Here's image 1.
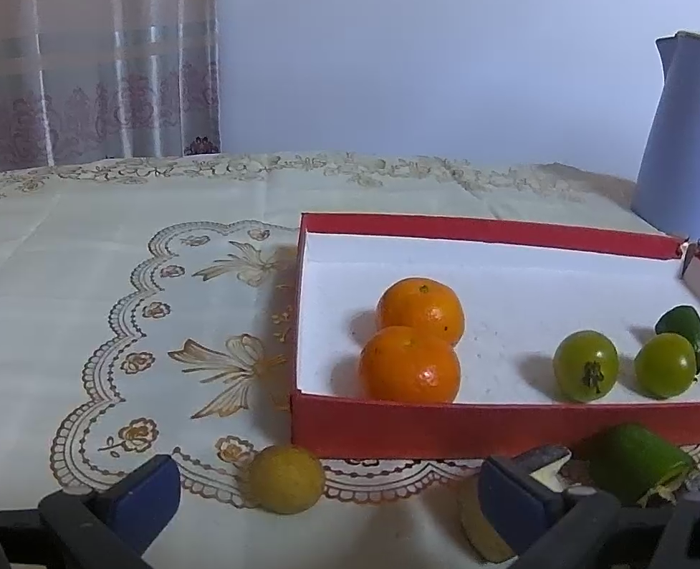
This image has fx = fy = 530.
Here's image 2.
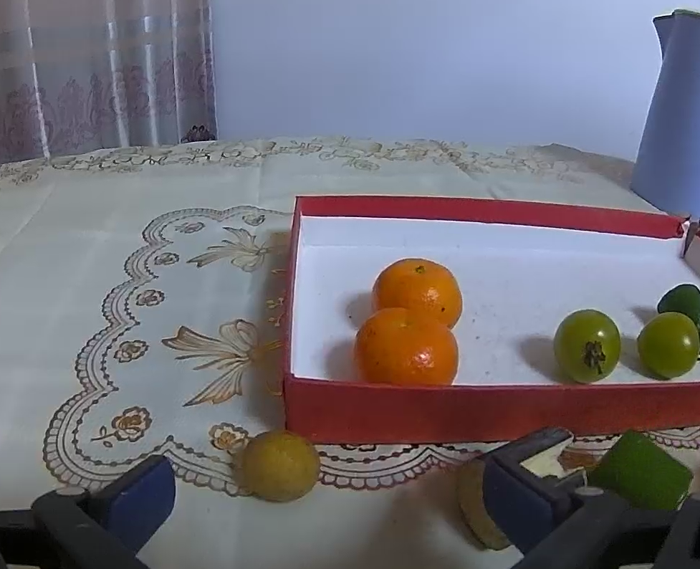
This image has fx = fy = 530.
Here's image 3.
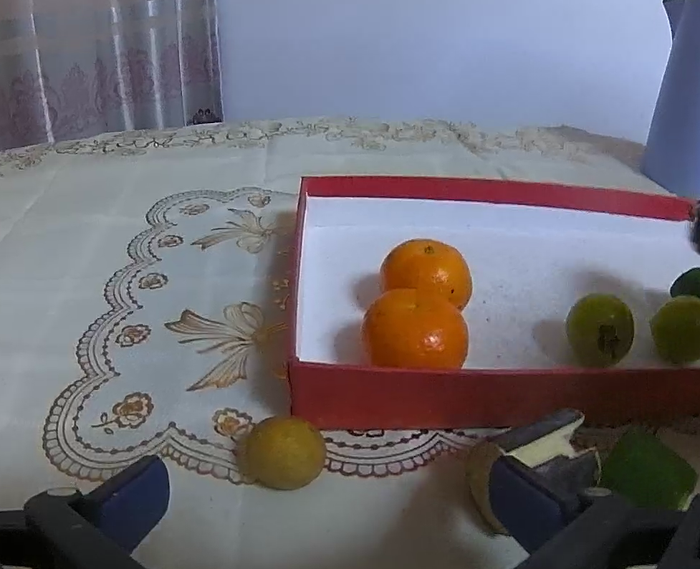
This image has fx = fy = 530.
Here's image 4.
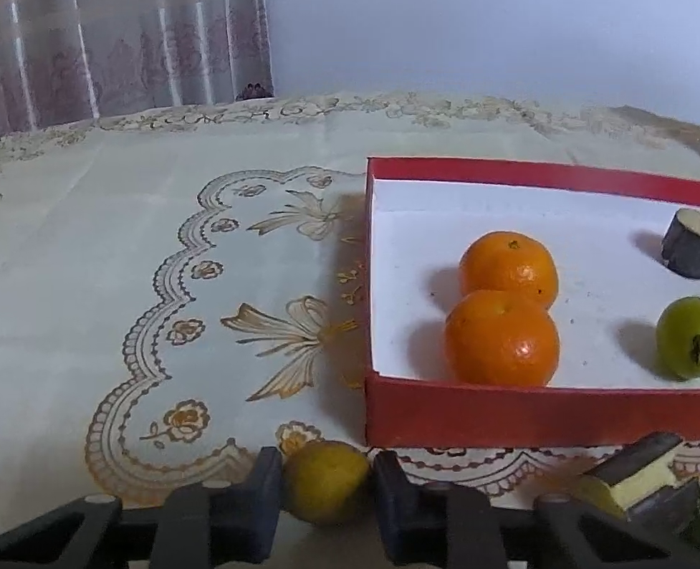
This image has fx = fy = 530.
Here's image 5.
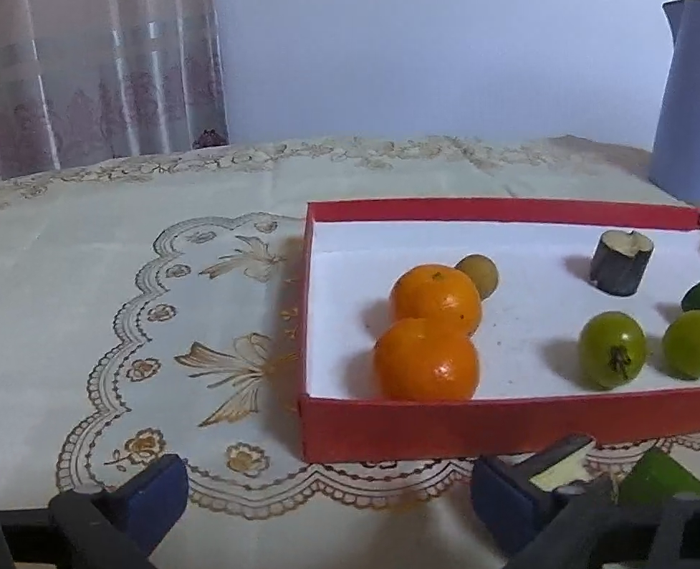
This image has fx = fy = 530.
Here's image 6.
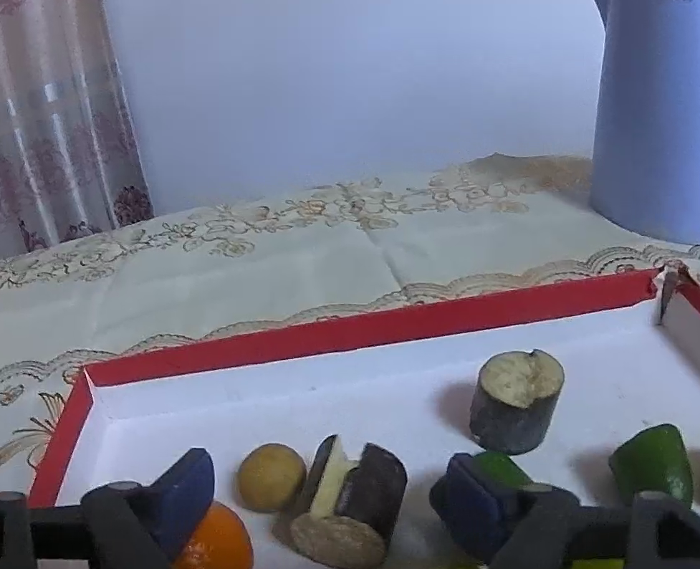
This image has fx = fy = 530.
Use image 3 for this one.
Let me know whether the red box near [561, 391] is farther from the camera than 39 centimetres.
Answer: No.
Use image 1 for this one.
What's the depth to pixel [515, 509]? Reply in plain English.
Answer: The distance from the camera to pixel [515, 509] is 11.0 centimetres.
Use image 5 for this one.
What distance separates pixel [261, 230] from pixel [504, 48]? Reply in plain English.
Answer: The distance from pixel [261, 230] to pixel [504, 48] is 87.1 centimetres.
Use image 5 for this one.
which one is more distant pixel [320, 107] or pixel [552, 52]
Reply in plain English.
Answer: Between pixel [320, 107] and pixel [552, 52], the greater distance from the camera belongs to pixel [320, 107].
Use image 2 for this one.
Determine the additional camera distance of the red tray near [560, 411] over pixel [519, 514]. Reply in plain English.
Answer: The front-to-back separation from pixel [519, 514] back to the red tray near [560, 411] is 8.6 centimetres.
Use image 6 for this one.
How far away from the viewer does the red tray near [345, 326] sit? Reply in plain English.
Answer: The red tray near [345, 326] appears at a camera distance of 24.7 centimetres.
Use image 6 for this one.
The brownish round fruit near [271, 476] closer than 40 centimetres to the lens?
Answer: Yes.
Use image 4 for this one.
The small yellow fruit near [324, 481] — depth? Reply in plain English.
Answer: The small yellow fruit near [324, 481] has a depth from the camera of 12.6 centimetres.
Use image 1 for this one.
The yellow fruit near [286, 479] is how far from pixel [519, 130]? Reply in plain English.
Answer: The distance of pixel [519, 130] from the yellow fruit near [286, 479] is about 108.1 centimetres.
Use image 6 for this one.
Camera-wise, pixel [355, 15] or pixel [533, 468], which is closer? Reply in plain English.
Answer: Comparing pixel [355, 15] with pixel [533, 468], the nearer to the camera is pixel [533, 468].
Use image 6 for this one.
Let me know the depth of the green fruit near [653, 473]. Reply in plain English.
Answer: Looking through the camera, the green fruit near [653, 473] is about 15.7 centimetres away.
